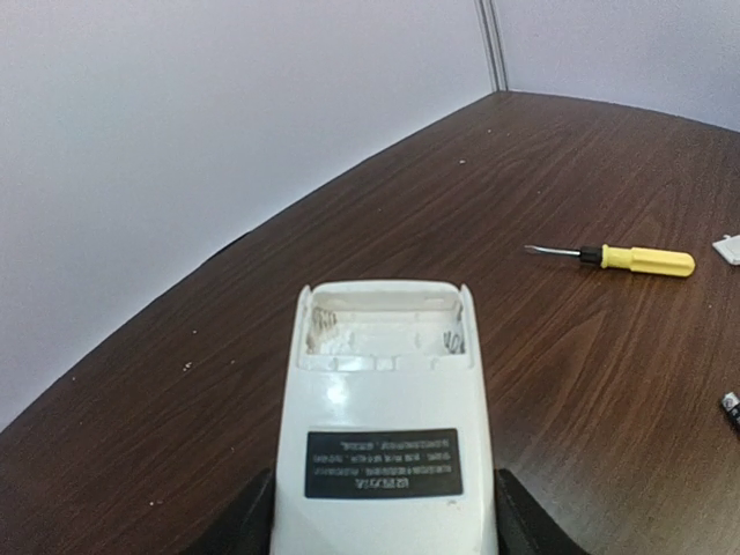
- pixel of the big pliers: no big pliers visible
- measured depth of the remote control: 91 mm
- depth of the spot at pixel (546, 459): 193 mm
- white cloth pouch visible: no
